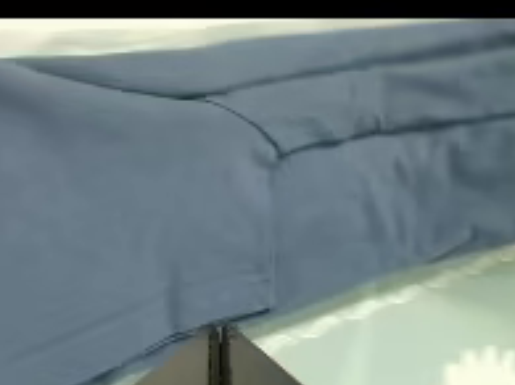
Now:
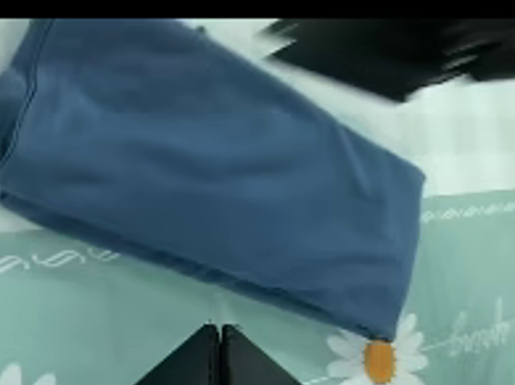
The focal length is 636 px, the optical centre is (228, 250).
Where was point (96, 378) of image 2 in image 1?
out of view
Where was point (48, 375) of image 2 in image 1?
out of view
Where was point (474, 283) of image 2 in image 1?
out of view
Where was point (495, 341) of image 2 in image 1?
out of view
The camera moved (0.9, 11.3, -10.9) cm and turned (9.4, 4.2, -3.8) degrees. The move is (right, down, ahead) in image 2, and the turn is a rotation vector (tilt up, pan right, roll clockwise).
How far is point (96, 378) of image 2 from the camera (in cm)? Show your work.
Same point in image 1: out of view, so can't triangulate
Depth ≈ 38.2 cm
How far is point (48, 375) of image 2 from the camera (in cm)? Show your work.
Same point in image 1: out of view, so can't triangulate
Depth ≈ 36.7 cm
